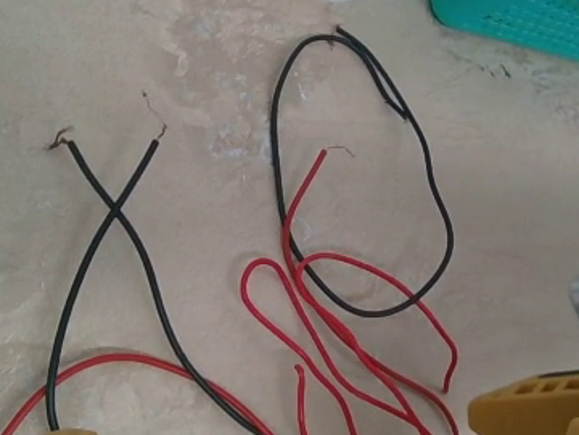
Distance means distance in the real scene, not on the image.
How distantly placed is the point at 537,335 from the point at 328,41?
228mm

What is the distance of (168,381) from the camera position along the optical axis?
0.902 ft

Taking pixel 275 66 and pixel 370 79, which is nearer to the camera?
pixel 275 66

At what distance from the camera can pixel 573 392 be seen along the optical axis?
0.828ft

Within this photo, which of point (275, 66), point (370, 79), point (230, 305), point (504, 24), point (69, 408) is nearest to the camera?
point (69, 408)

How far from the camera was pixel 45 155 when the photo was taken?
0.276m

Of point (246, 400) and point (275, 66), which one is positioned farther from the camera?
point (275, 66)

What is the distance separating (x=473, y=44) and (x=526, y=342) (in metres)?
0.210

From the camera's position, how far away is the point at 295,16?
36.6cm

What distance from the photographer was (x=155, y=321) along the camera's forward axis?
0.279m

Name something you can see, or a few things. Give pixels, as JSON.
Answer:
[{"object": "black cables", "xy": [439, 197]}, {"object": "red cables", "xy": [346, 323]}]

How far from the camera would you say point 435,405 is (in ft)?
1.117

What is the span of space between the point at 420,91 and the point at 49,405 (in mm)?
281

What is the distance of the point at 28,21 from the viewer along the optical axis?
11.32 inches

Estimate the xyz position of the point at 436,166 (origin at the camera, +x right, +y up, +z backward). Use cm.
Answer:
(9.3, 3.2, -39.0)

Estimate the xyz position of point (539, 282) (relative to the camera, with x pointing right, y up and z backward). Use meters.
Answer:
(0.167, -0.043, -0.408)

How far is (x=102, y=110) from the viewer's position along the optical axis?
0.964 feet

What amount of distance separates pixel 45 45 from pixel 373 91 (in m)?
0.186
